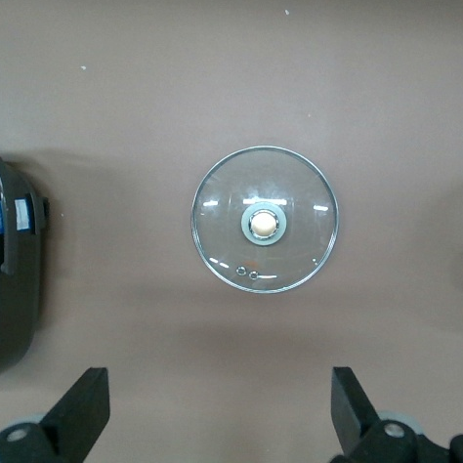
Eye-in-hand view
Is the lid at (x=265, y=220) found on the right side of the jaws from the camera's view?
yes
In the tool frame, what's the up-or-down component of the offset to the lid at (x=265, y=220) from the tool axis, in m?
up by 0.04 metres
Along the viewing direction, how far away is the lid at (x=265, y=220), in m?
~0.58 metres
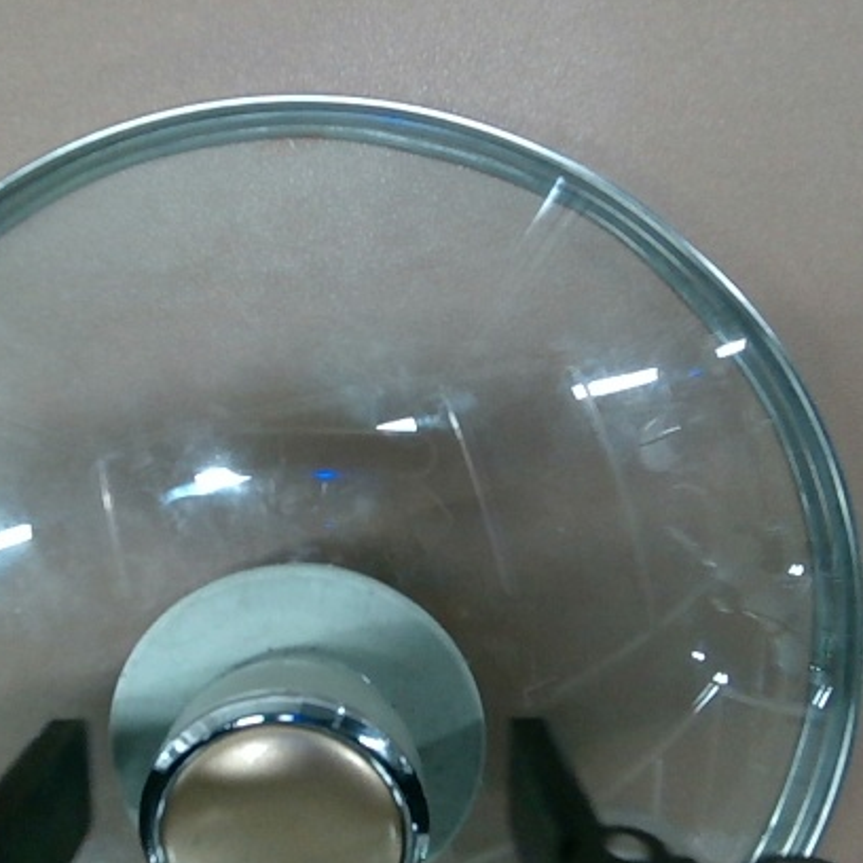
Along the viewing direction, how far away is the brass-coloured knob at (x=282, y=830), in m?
~0.12 metres
